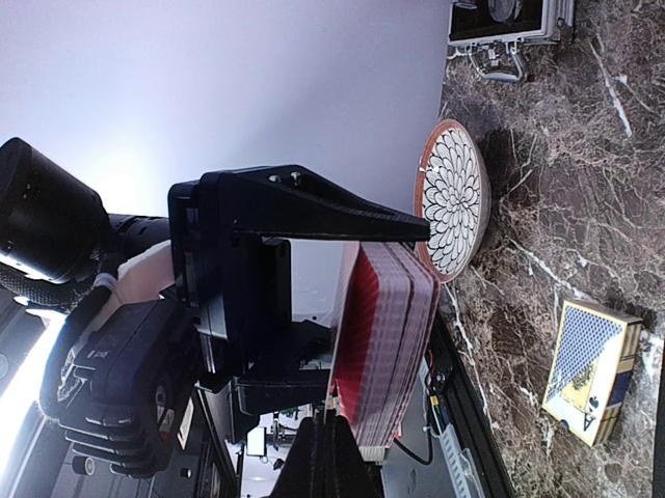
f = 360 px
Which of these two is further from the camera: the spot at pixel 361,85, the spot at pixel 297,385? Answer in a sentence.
The spot at pixel 361,85 is further away.

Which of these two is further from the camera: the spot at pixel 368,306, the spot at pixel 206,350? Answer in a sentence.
The spot at pixel 206,350 is further away.

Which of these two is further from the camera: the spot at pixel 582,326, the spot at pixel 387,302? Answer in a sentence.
The spot at pixel 582,326 is further away.

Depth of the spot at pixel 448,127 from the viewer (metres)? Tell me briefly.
Approximately 0.405 m.

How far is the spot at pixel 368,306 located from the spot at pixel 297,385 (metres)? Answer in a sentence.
I get 0.068 m.

